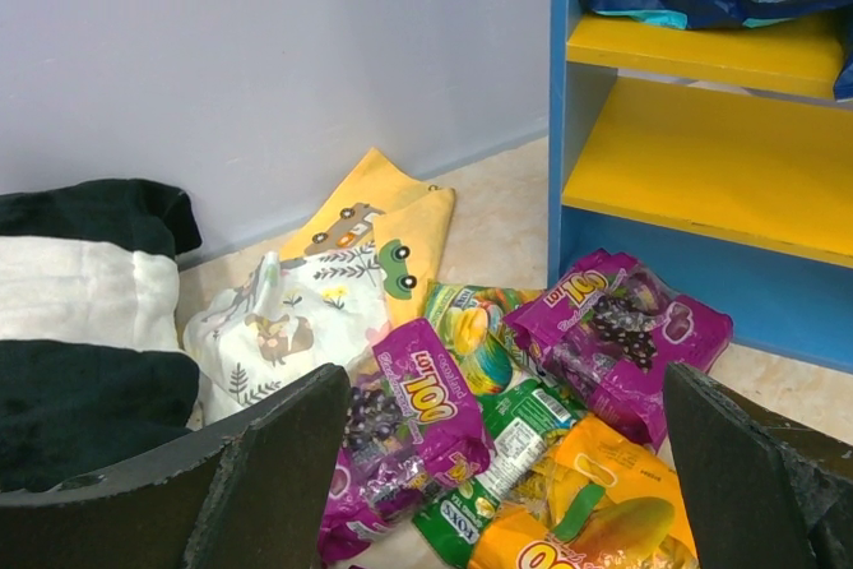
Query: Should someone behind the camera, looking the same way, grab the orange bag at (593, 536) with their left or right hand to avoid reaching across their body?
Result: Right.
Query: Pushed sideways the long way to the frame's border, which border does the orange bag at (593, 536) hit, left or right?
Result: Left.
